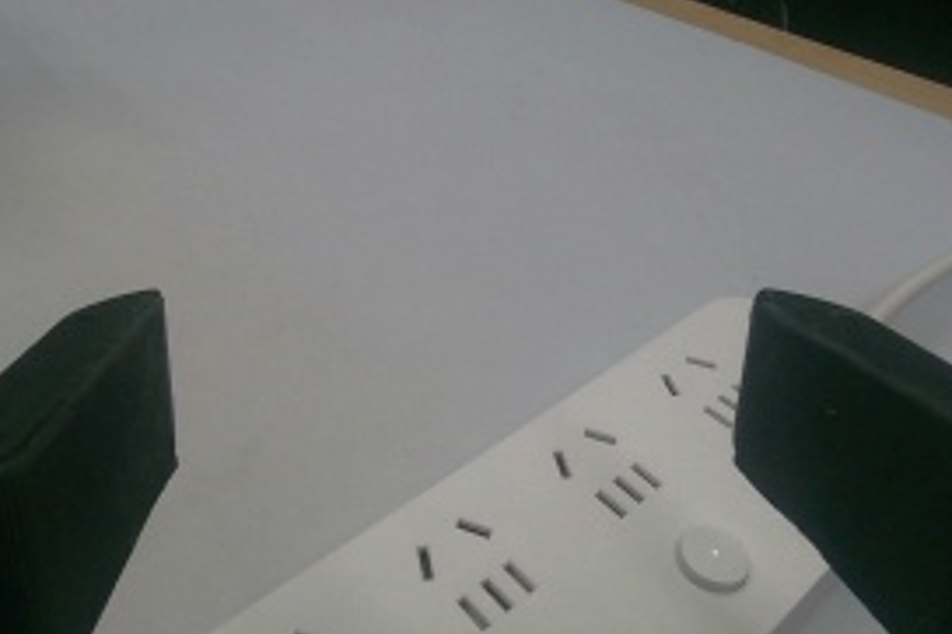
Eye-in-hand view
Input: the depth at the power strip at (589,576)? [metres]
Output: 0.156 metres from the camera.
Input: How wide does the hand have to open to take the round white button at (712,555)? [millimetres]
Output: The round white button at (712,555): about 15 millimetres.
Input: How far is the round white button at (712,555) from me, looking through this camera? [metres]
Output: Estimated at 0.159 metres.
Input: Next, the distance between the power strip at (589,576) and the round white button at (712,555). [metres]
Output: That's roughly 0.027 metres.
